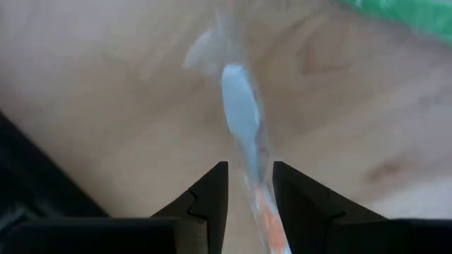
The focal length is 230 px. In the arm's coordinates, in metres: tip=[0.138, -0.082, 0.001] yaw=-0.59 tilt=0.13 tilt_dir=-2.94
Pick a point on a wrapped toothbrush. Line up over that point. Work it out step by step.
Wrapped toothbrush: at (243, 127)
Where the gripper would land: (249, 157)
Error right in the picture: about -0.004 m
Error up in the picture: about 0.017 m
Picture right, in the arm's axes = (cos(yaw), sin(yaw)) = (cos(-0.59), sin(-0.59)) = (0.831, -0.556)
Picture up, in the arm's axes = (-sin(yaw), cos(yaw)) = (0.556, 0.831)
Move = error right * picture right + error up * picture up = -0.004 * (0.831, -0.556) + 0.017 * (0.556, 0.831) = (0.006, 0.016) m
New position = tip + move = (0.138, -0.082) + (0.006, 0.016) = (0.144, -0.066) m
Distance to move = sqrt(0.006^2 + 0.016^2) = 0.017 m
Lined up before the move (within 0.02 m)? 0.017 < 0.02, so yes
